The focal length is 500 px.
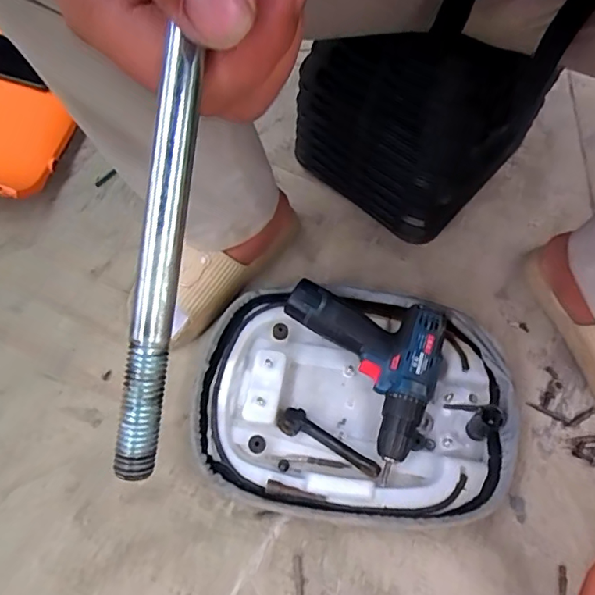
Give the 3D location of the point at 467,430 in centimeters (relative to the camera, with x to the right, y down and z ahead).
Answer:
(19.7, 15.5, 58.3)

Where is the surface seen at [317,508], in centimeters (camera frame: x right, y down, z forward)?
(2.1, 21.8, 51.9)

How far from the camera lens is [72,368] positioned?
0.64m

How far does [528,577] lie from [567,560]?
46mm

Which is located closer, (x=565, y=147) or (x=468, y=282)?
(x=468, y=282)

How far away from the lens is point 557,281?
637 millimetres

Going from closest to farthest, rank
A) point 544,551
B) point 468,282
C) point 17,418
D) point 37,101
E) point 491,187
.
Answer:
point 544,551
point 17,418
point 468,282
point 491,187
point 37,101

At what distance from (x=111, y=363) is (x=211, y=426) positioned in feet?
0.54

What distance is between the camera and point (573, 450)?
580mm

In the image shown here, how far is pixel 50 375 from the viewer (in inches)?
24.81

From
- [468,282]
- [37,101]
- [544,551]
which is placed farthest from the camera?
[37,101]

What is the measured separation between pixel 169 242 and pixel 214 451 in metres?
0.47

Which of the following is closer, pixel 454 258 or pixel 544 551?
pixel 544 551

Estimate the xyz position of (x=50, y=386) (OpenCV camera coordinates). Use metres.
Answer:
(-0.307, 0.110, 0.624)

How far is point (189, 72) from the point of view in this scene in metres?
0.14

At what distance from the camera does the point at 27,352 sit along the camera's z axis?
643mm

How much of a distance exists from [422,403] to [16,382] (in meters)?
0.49

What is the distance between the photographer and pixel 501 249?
72.2cm

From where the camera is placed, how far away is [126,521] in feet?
1.83

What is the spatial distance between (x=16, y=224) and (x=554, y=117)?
0.88m

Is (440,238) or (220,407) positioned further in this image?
(440,238)

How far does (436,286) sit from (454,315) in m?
0.10

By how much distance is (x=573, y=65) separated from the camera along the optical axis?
0.43 metres
